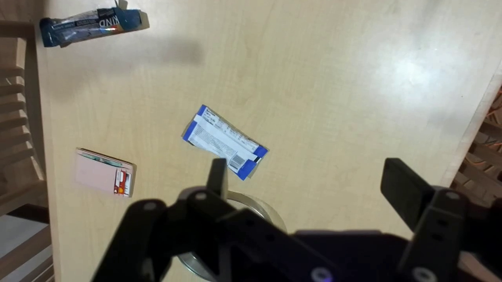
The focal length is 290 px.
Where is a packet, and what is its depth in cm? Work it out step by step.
Position in the image: (224, 141)
Edge pixels: (191, 120), (257, 165)
Size in the image = sqrt((257 - 191)**2 + (165 - 120)**2) = 80 px
Physical size ~ 14.0 cm
Depth = focal length * physical size / size in the image = 290 * 14.0 / 80 = 50.8 cm
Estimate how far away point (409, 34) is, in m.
0.425
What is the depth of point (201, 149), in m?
0.526
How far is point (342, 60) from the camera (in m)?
0.448
